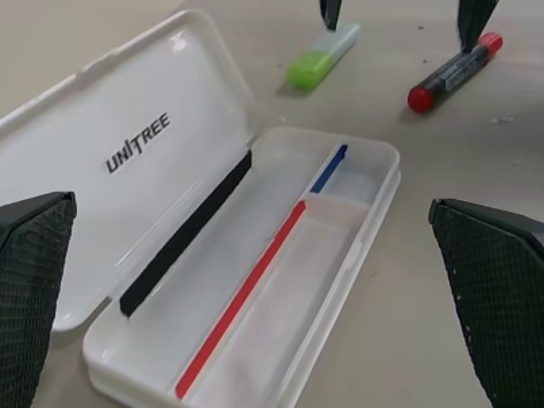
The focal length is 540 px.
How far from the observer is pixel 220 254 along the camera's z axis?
0.272 metres

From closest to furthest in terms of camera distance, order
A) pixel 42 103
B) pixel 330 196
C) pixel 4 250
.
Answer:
pixel 4 250
pixel 42 103
pixel 330 196

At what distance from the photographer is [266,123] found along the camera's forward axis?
37.3 cm

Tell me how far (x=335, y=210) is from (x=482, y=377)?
20.4 cm

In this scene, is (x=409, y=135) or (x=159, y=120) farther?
(x=409, y=135)

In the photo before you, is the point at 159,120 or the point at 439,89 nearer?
the point at 159,120

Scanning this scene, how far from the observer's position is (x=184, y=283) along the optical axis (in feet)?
0.843

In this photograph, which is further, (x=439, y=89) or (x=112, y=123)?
(x=439, y=89)

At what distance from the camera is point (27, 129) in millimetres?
204

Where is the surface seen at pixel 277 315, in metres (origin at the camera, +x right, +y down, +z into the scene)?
(0.002, 0.049, 0.239)

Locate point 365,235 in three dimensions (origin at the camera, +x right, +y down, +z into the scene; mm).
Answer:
(45, 15, 270)

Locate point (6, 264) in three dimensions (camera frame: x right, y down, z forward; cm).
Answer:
(-3.5, 0.8, 6.8)

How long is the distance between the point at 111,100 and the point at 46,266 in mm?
166

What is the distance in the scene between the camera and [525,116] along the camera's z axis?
0.370 meters

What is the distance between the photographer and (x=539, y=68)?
16.79 inches

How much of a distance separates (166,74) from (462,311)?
0.207 meters

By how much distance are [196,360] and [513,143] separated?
24.0 cm

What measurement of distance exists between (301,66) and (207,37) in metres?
0.138

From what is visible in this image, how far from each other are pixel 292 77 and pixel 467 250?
13.31 inches

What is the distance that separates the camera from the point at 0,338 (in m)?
0.067

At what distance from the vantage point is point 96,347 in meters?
0.226

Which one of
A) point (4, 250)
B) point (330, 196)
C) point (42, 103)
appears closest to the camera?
point (4, 250)

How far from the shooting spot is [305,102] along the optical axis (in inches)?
15.65
